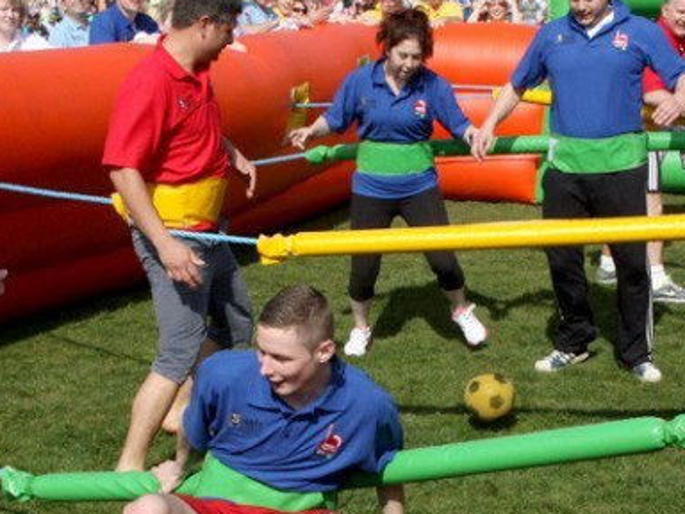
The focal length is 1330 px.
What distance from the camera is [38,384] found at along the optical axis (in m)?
7.12

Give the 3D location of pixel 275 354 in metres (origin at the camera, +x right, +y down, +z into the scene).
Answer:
(-0.20, 0.29, 3.99)

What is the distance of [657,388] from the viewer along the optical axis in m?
7.03

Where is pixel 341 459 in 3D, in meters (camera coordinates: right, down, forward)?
(0.00, 0.62, 4.11)

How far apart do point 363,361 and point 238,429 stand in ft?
11.2

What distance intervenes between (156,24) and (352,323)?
3129mm

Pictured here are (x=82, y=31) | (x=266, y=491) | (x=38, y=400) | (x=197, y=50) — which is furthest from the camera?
(x=82, y=31)

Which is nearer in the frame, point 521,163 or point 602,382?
point 602,382

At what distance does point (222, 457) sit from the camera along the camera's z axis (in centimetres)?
425

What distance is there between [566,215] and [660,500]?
6.39 feet

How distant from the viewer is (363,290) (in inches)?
304

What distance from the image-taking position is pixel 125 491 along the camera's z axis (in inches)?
164

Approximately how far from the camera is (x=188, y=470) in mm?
4789

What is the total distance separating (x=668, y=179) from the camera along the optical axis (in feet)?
39.7

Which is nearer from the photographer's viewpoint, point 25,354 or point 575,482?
point 575,482

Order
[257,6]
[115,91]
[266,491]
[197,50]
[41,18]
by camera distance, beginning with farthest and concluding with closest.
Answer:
[41,18] → [257,6] → [115,91] → [197,50] → [266,491]

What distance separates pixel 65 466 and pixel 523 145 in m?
2.98

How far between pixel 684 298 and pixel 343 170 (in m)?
4.01

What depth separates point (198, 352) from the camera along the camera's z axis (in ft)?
18.0

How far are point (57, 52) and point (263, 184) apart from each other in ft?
8.19

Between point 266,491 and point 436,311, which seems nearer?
point 266,491

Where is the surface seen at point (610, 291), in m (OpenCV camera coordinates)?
(1.83, 0.24, 9.11)

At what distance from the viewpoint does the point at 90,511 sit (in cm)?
536
